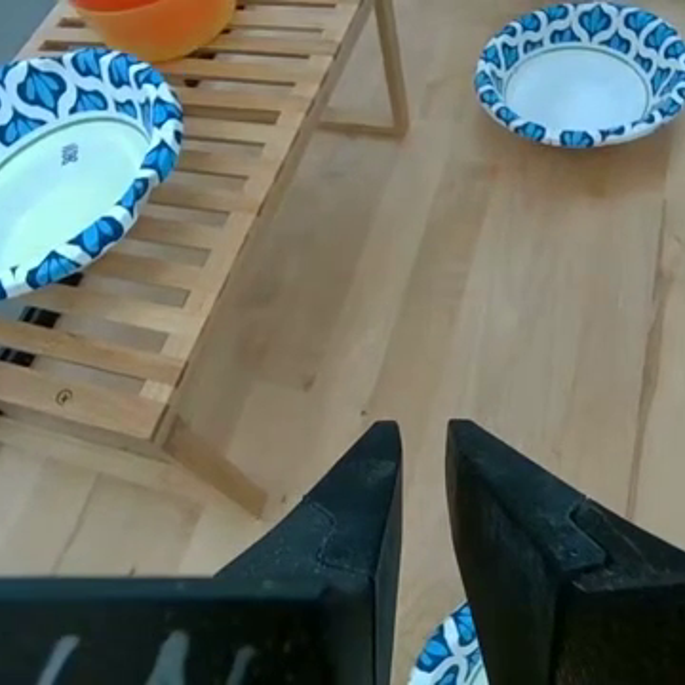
Someone sees this photo directly on a screen. Which half, left or right, should they look at to find the part of the orange bowl at (156,29)?
left
Where should a highlight box go to cover the blue-patterned dish at (19,172), left or right?
left
Would lifting the blue-patterned dish at (19,172) straight up in the picture leave it on the right side of the image?
no
